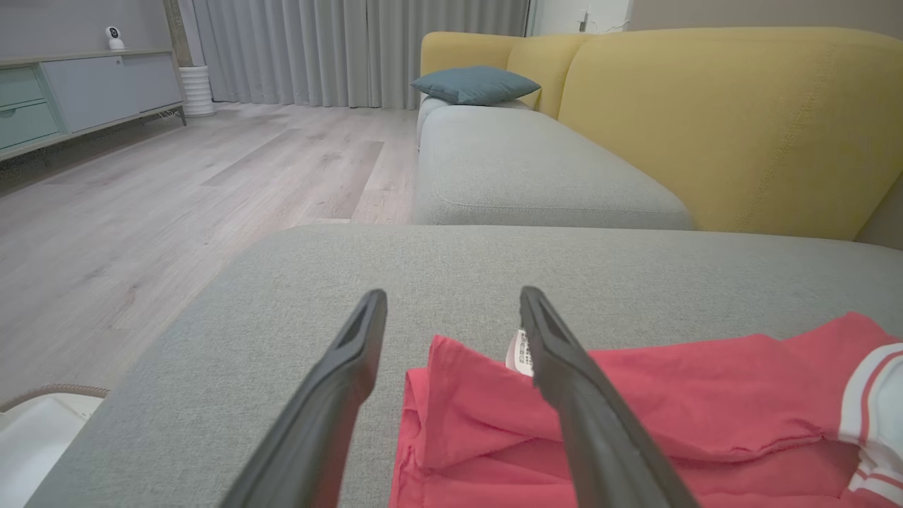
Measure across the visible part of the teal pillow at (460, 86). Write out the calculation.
Real size ≈ 63.8 cm
Endpoints: (413, 86), (540, 86)
Size in pixels = 540 - 413 = 127 px
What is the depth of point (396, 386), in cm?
24.4
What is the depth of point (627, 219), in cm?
65.9
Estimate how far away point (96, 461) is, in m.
0.20
